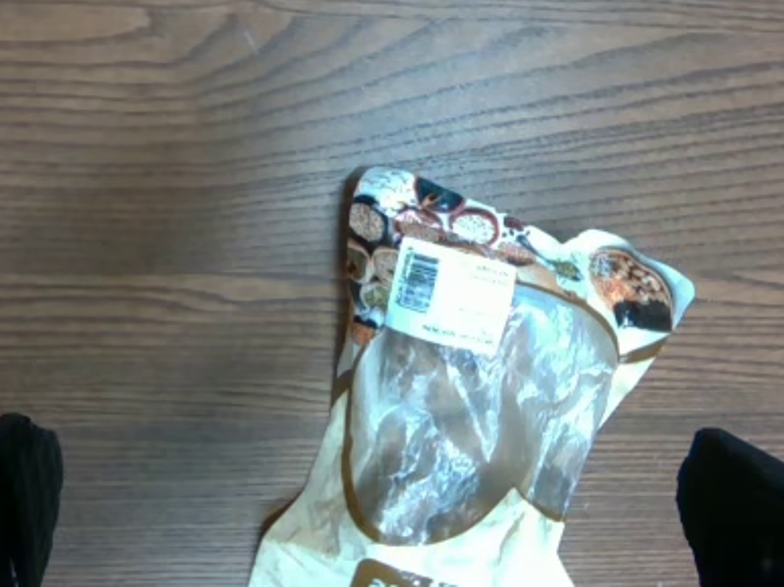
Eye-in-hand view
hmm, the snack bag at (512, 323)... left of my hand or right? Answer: right
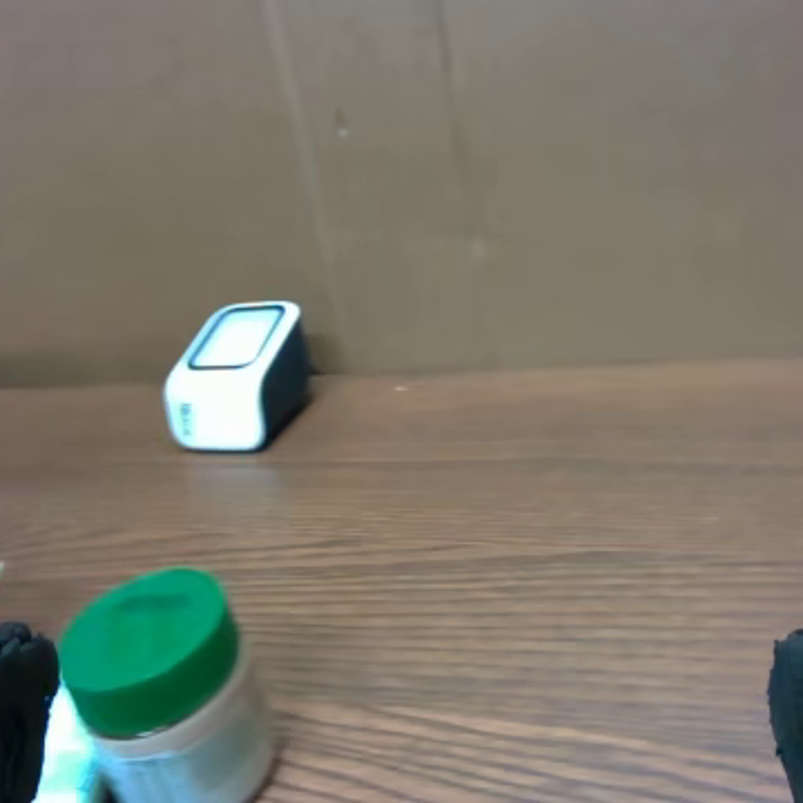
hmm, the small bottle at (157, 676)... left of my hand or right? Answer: left
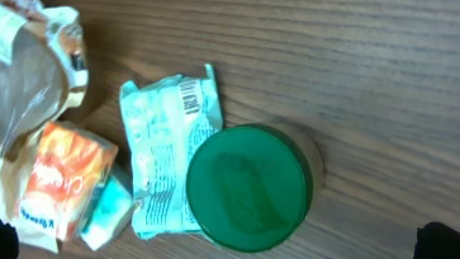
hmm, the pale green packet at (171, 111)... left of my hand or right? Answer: left
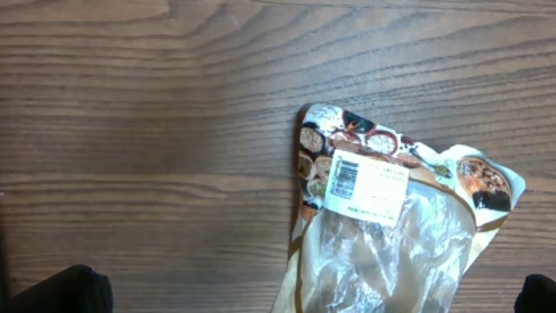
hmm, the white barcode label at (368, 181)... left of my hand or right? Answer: right
